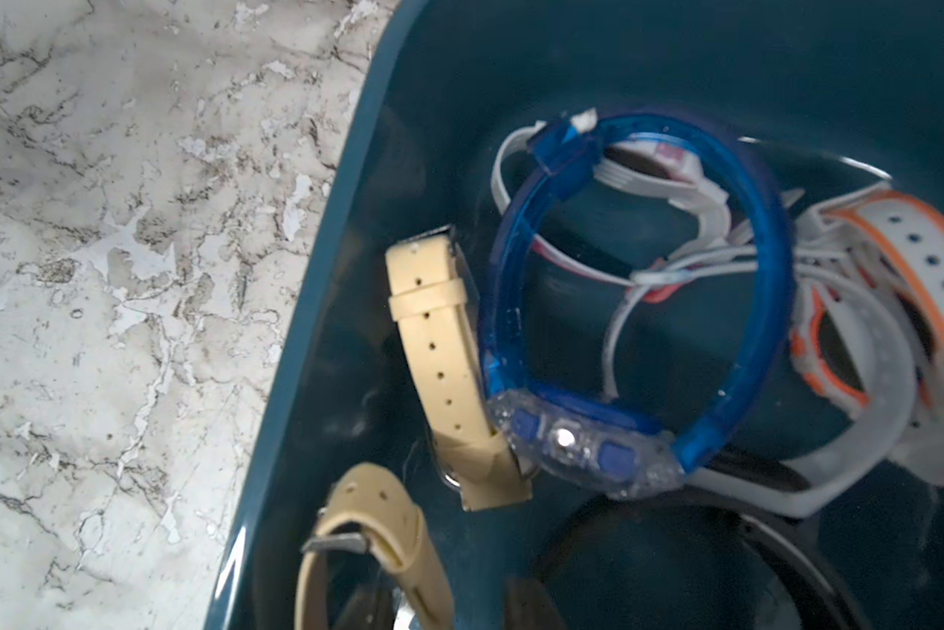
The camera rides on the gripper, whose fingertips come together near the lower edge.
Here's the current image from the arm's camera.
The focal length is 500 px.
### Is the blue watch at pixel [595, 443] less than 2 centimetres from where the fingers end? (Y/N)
N

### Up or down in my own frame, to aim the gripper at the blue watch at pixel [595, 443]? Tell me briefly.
Go up.

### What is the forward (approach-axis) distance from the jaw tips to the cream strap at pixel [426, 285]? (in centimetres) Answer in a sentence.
Looking down the gripper's axis, the fingertips are behind the cream strap at pixel [426, 285] by 4.1 centimetres.

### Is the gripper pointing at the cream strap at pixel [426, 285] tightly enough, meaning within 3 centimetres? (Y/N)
N

